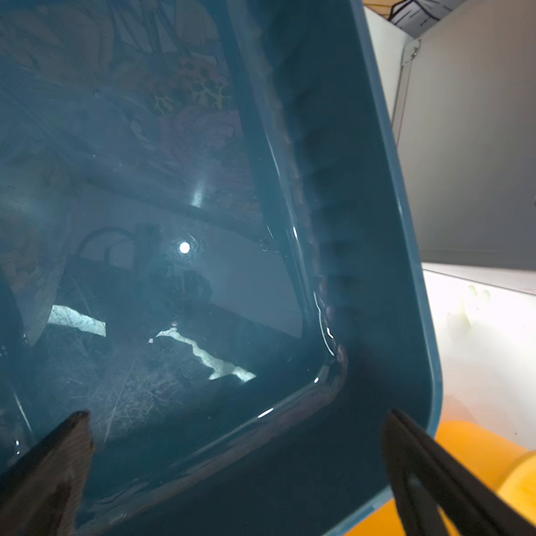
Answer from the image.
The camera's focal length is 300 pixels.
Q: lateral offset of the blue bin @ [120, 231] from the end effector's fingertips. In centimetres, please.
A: left by 7 cm
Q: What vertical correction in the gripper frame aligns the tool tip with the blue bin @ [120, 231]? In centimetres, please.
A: up by 2 cm
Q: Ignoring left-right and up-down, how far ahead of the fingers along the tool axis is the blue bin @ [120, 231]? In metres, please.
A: 0.10 m
